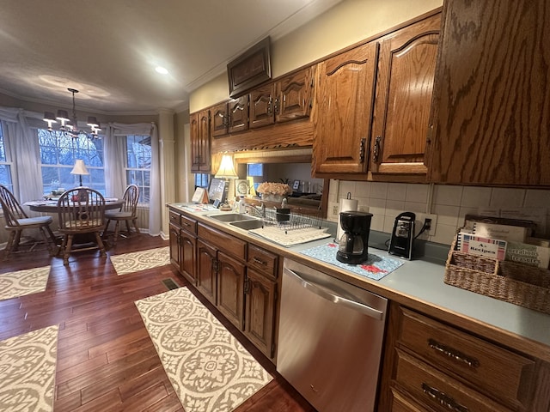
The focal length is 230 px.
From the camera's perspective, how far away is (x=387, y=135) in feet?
3.74

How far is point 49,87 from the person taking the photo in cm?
332

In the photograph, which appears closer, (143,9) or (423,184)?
(423,184)

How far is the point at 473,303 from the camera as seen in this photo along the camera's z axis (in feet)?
2.64

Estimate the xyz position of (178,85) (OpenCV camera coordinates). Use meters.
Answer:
(-1.29, -1.61, 3.00)

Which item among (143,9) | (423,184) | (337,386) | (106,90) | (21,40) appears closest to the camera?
(337,386)

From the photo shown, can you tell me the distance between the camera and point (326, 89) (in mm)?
1376

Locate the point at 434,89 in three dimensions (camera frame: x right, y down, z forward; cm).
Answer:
(56, -41, 79)

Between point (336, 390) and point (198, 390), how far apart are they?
2.75 ft

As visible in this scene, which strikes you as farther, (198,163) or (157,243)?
(157,243)

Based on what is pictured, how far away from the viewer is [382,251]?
1383 millimetres

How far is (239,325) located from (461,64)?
6.35 feet

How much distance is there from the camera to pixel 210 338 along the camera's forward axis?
1798 mm

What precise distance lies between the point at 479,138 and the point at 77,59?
3520mm

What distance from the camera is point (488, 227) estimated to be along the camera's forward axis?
97cm

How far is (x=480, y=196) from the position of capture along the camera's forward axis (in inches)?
44.5

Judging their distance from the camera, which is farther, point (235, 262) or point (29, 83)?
point (29, 83)

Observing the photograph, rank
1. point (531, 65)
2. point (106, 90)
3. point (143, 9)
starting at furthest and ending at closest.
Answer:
1. point (106, 90)
2. point (143, 9)
3. point (531, 65)

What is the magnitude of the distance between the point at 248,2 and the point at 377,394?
2.30 meters

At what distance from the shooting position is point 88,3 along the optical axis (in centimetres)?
155

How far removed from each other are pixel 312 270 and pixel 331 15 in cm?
157

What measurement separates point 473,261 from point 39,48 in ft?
12.6

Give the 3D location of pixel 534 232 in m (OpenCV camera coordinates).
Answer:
(1.14, 0.12, 0.99)
